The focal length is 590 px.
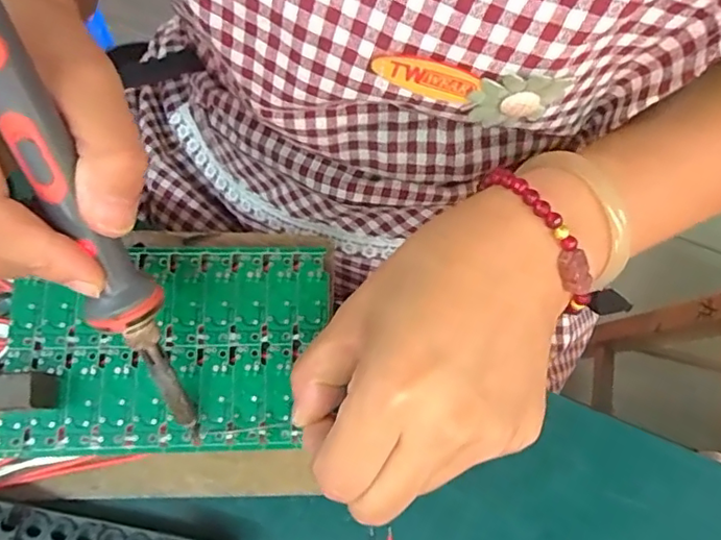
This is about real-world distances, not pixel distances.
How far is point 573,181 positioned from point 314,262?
4.74 inches

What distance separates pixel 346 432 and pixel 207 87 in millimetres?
260

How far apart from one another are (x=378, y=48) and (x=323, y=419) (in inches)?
5.51

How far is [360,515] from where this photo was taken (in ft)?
0.662

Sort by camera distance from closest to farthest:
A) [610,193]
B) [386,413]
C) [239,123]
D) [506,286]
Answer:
[386,413], [506,286], [610,193], [239,123]

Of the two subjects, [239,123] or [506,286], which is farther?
[239,123]

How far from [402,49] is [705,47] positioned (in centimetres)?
10.6

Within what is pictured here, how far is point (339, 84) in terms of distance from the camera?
0.237 meters

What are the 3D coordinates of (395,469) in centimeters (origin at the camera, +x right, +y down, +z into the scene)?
(1.2, 6.5, 19.0)

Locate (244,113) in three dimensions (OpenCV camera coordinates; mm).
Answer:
(-69, -94, 353)

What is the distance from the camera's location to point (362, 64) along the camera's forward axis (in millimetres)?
223

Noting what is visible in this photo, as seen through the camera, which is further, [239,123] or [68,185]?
[239,123]

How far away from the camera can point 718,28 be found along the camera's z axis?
7.61 inches

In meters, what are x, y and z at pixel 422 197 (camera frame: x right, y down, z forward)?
(0.036, -0.042, 0.342)

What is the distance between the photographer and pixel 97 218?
193 mm

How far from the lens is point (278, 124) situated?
284 mm

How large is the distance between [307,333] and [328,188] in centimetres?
10.8

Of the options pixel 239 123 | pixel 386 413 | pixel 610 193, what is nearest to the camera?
pixel 386 413

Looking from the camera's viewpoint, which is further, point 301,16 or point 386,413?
point 301,16

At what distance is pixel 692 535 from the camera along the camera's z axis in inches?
9.93

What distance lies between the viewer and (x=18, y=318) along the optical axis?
26.3 centimetres

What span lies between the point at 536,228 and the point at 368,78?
0.087 metres

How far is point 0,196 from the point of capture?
0.177 meters
